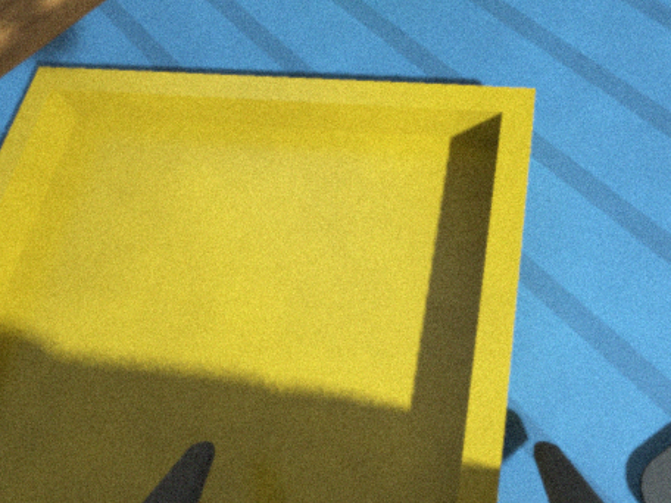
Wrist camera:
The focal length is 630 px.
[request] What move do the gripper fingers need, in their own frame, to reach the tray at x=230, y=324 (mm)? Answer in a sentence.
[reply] Relative to the gripper's fingertips, the tray is positioned 39 millimetres left, 12 millimetres up and 36 millimetres forward.
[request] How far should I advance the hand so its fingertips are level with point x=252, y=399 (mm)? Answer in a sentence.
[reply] For the fingertips to be even with point x=252, y=399, the arm must advance 21 millimetres.
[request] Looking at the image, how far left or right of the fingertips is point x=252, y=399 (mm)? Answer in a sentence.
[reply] The left/right gap between the gripper fingers and point x=252, y=399 measures 31 millimetres left.
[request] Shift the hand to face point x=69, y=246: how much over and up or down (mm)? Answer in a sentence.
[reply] To center point x=69, y=246 on the tool axis, the gripper moves 90 millimetres left and 25 millimetres up.
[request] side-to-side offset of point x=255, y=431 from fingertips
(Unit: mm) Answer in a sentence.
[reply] The side offset from the fingertips to point x=255, y=431 works out to 30 millimetres left.
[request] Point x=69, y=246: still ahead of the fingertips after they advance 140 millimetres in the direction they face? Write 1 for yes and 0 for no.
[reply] 0
